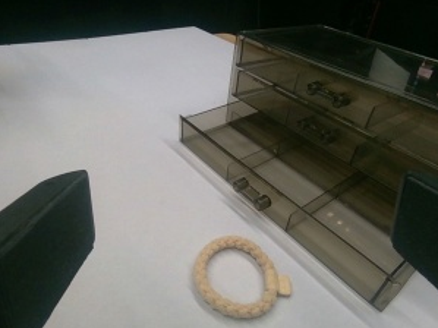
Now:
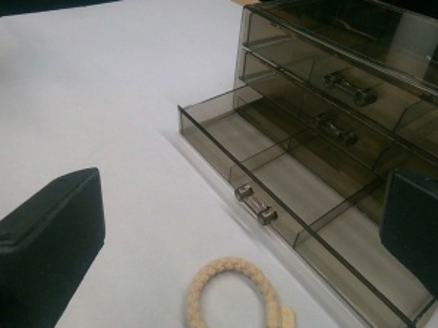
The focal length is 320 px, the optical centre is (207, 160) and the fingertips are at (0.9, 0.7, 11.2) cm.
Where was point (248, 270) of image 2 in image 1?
[248, 246]
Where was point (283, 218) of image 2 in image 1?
[276, 206]
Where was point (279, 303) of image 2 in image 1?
[275, 272]
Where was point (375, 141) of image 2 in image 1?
[352, 138]
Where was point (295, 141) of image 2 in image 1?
[283, 147]
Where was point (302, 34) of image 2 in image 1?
[287, 52]
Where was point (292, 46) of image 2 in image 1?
[280, 67]
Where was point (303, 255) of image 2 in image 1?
[295, 236]
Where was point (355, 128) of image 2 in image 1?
[333, 129]
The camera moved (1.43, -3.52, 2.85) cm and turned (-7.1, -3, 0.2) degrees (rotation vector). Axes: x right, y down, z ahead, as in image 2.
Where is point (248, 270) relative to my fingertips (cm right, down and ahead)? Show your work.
Match in image 1: (248, 246)
Lens distortion: small
With the camera's turn undone = (248, 246) rotated by (7.1, 3, -0.2) degrees = (264, 205)
Disparity in y = 205 - 270 = -65 px
Pixels from centre = 205 - 160 = 45 px
Depth = (focal length * move down - pixels from centre * move ahead) / disparity = (320 * (-3.52) - 45 * 2.85) / (-65) = (-1126.4 - 128.25) / (-65) = -1254.65 / (-65) = 19.3 cm
Right of the camera = (x - centre x) * depth / focal length = (248 - 207) * 19.3 / 320 = 2.5 cm
Down from the camera = (y - centre y) * depth / focal length = (270 - 160) * 19.3 / 320 = 6.6 cm
Offset = (right, down, depth) - fingertips = (2.5, 6.6, 19.3) - (0.9, 0.7, 11.2) = (1.6, 5.9, 8.1) cm
Would closing now pinch that exact spot? no
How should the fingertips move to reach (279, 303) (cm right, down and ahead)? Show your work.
Match in image 1: (275, 272)
Lens distortion: small
With the camera's turn undone = (275, 272) rotated by (7.1, 3, -0.2) degrees = (290, 230)
Disparity in y = 230 - 303 = -73 px
Pixels from centre = 230 - 160 = 70 px
Depth = (focal length * move down - pixels from centre * move ahead) / disparity = (320 * (-3.52) - 70 * 2.85) / (-73) = (-1126.4 - 199.5) / (-73) = -1325.9 / (-73) = 18.2 cm
Right of the camera = (x - centre x) * depth / focal length = (279 - 207) * 18.2 / 320 = 4.1 cm
Down from the camera = (y - centre y) * depth / focal length = (303 - 160) * 18.2 / 320 = 8.1 cm
Offset = (right, down, depth) - fingertips = (4.1, 8.1, 18.2) - (0.9, 0.7, 11.2) = (3.2, 7.4, 7.0) cm
Would closing now pinch that exact spot? no
